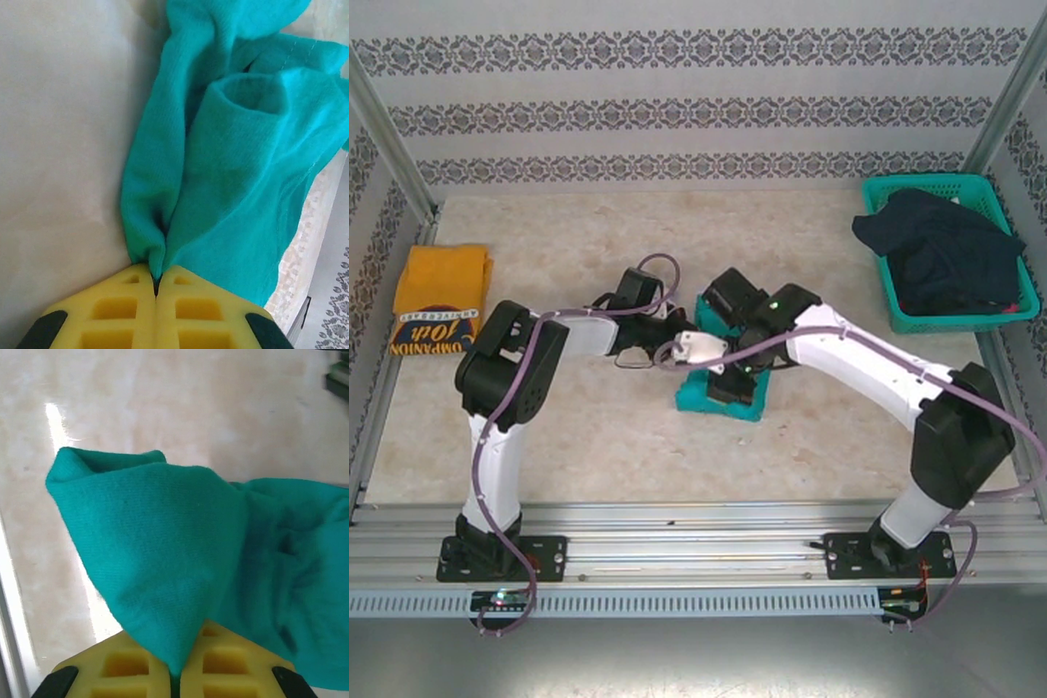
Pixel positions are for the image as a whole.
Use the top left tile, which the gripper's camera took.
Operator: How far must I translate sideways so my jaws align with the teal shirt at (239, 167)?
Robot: right 2.3 centimetres
